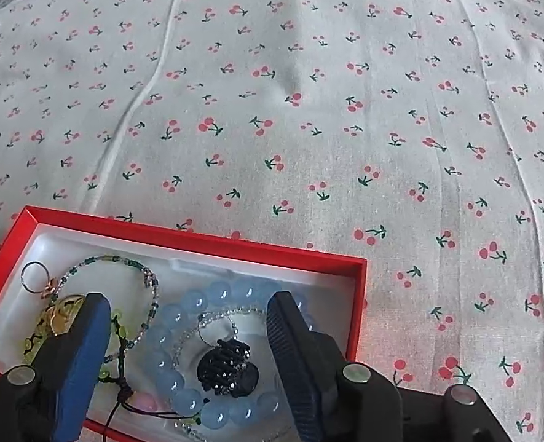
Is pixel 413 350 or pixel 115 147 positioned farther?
pixel 115 147

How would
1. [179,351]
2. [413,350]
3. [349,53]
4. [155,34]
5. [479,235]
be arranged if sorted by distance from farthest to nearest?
1. [155,34]
2. [349,53]
3. [479,235]
4. [413,350]
5. [179,351]

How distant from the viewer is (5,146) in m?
0.28

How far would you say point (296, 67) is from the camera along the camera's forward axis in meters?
0.29

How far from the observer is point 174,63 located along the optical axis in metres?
0.32

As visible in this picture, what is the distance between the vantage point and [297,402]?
8.6 centimetres

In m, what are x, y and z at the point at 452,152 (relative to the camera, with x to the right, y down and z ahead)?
(0.130, -0.046, 0.242)

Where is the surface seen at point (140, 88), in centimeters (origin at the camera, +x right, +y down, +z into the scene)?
(-11.3, -11.8, 30.5)

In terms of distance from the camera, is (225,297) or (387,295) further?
(387,295)

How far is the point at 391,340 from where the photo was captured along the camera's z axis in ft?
0.60

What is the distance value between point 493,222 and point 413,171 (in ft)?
0.21

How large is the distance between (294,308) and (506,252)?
164mm

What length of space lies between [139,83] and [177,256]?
210 millimetres

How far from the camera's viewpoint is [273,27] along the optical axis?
0.31m

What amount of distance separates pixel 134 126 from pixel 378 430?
0.875 feet

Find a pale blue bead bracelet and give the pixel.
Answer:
(168, 374)

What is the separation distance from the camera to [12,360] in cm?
14.4

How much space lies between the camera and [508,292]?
7.29 inches

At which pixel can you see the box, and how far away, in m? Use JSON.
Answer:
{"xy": [350, 282], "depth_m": 0.158}
